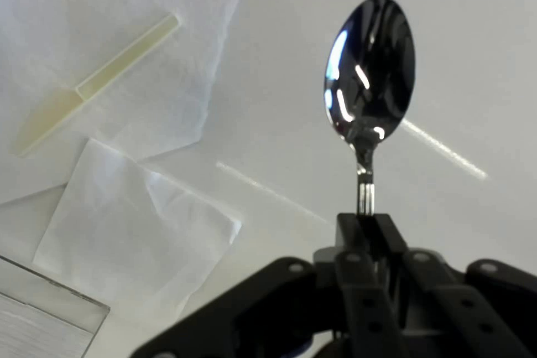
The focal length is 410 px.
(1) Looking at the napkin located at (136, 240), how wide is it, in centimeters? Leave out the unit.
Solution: 12.2
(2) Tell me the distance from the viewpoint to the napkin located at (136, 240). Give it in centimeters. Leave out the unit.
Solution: 31.3
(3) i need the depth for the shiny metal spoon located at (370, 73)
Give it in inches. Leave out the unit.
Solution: 6.2
